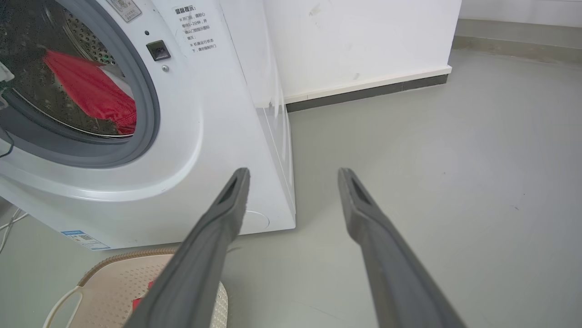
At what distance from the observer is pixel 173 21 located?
24.2 centimetres

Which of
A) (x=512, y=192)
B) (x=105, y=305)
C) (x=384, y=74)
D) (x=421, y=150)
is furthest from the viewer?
(x=384, y=74)

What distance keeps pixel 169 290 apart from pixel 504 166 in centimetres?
83.2

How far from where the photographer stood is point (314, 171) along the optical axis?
2.408 ft

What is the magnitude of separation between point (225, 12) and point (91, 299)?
59.6 cm

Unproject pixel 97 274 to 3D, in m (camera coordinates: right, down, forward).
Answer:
(-0.403, 0.238, 0.452)

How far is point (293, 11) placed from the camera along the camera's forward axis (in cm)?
74.3

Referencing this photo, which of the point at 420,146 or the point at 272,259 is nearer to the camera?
the point at 272,259

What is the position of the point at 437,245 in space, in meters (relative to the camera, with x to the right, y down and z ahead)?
(0.334, 0.191, 0.496)

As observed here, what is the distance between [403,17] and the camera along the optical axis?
2.470ft

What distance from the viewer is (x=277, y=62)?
2.826ft

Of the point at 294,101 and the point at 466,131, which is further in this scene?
the point at 294,101

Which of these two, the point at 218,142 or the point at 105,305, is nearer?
the point at 218,142

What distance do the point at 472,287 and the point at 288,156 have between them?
0.508 m

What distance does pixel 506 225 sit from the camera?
491 millimetres

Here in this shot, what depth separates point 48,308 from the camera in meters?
0.568

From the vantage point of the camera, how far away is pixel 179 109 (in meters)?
0.340

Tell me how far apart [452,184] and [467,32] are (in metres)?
1.016

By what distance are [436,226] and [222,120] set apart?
537 mm

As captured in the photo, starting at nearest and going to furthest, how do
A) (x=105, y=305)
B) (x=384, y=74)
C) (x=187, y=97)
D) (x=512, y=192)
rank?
(x=187, y=97) < (x=105, y=305) < (x=512, y=192) < (x=384, y=74)

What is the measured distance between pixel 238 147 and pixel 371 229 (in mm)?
320

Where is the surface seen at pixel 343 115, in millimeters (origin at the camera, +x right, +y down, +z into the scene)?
(224, -185, 917)

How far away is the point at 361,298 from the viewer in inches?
17.90
